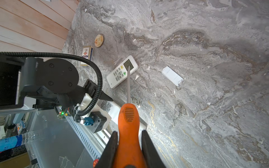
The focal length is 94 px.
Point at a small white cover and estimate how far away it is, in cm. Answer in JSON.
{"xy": [172, 76], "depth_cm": 27.2}
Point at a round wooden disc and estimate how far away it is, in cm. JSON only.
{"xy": [98, 40], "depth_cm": 43.2}
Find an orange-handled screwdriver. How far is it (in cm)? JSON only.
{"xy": [129, 116], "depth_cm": 8.9}
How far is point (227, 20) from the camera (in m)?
0.230
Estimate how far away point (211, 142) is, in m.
0.220
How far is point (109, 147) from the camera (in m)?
0.070
